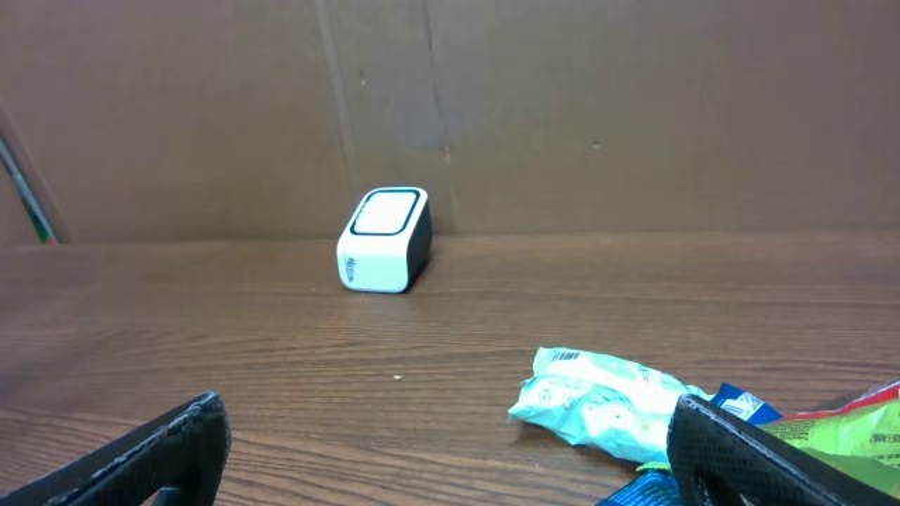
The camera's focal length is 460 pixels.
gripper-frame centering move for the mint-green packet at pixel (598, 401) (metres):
0.10 right; 0.15 down
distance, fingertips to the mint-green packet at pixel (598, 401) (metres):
0.24
